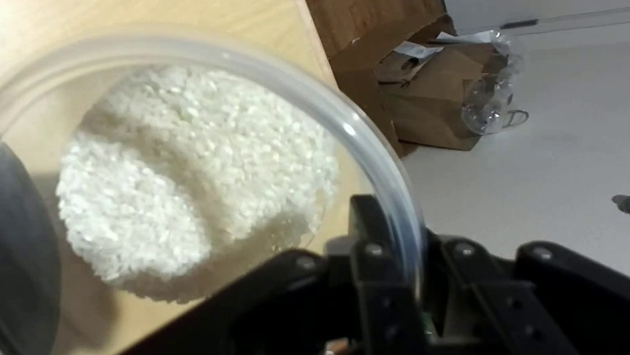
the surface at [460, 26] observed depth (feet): 8
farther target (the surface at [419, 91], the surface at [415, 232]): surface at [419, 91]
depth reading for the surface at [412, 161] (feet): 6
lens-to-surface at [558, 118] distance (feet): 6
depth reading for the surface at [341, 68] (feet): 5
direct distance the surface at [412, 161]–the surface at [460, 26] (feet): 4
